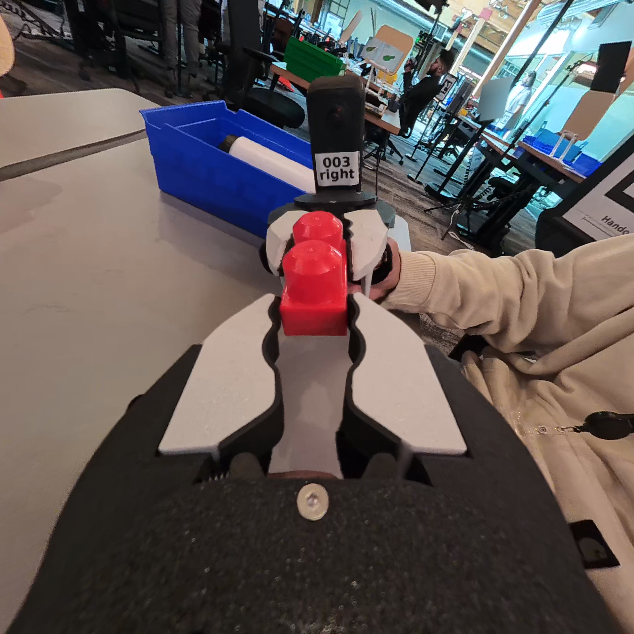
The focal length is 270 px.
Input: Looking at this photo, is the surface at <15, 402> or the surface at <19, 33> farther from where the picture was taken?
Output: the surface at <19, 33>
Input: Report the depth difference of the surface at <295, 112> with respect to the surface at <316, 324>.
Output: 173.3 centimeters
Input: How much distance separates the camera from the surface at <266, 411>?
Output: 7.0 centimeters
Input: Along the viewing direction, how far away is the surface at <150, 425>?
Output: 6.7 centimeters
